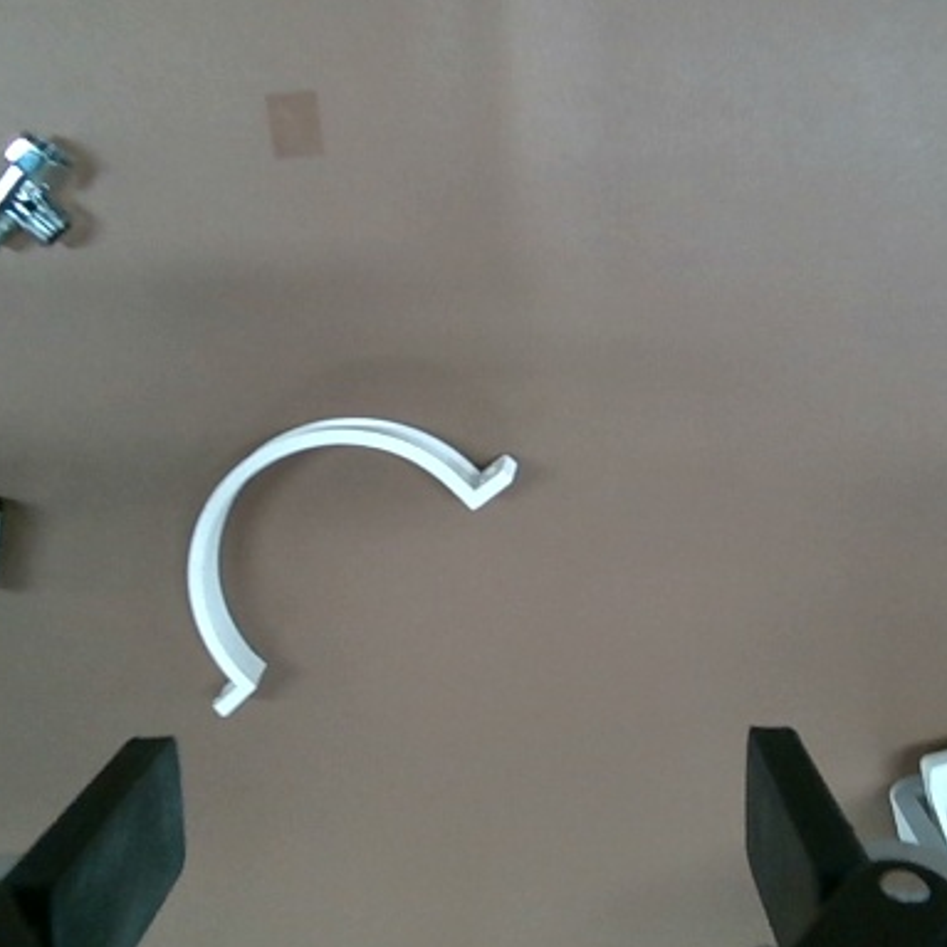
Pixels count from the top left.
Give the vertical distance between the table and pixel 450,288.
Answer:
Measured up from the table, pixel 450,288 is at 0.0 cm.
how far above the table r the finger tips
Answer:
To bring its tips level with the table, the hand must descend 31.6 cm.
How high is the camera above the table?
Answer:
The camera is 46.3 cm above the table.
